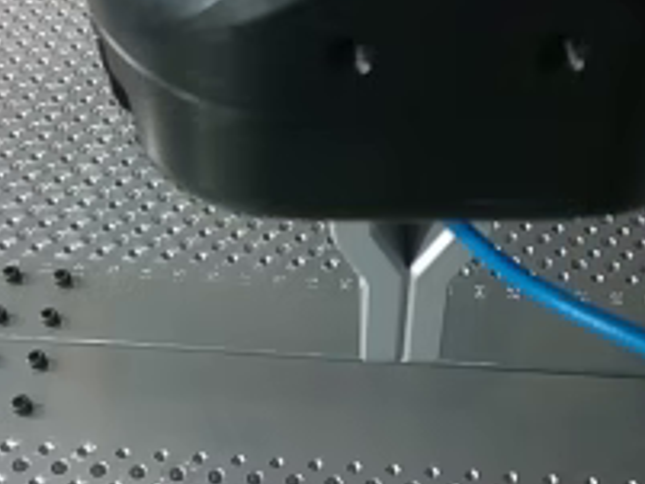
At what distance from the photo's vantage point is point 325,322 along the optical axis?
55.7cm

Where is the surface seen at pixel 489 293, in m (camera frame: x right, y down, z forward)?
(0.099, 0.030, 0.574)

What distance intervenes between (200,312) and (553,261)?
8.46 inches

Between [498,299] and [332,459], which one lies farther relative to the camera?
[498,299]

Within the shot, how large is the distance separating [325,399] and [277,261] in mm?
104

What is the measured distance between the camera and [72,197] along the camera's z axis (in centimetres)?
62.5

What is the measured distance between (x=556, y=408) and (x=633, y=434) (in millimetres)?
41

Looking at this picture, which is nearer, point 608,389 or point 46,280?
point 608,389

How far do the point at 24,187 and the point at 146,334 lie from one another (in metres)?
0.150

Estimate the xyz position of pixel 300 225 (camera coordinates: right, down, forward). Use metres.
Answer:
(-0.014, -0.010, 0.608)

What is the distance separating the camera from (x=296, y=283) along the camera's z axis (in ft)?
1.894

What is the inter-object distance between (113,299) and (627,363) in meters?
0.294

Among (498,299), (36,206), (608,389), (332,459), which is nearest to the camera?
(332,459)

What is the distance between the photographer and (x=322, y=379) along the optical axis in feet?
1.735

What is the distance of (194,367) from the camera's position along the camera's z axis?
53.4 cm

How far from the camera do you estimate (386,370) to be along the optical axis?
0.534m

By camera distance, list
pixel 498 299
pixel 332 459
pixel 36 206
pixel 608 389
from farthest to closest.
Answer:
pixel 36 206, pixel 498 299, pixel 608 389, pixel 332 459

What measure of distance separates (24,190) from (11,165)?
0.092 ft

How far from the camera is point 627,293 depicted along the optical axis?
575 mm

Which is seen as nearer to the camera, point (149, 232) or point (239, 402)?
point (239, 402)

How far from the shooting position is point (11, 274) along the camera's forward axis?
57.9 cm

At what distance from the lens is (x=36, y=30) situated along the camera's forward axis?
0.746 metres

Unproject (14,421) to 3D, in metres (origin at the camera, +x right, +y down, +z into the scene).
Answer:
(-0.162, 0.095, 0.509)
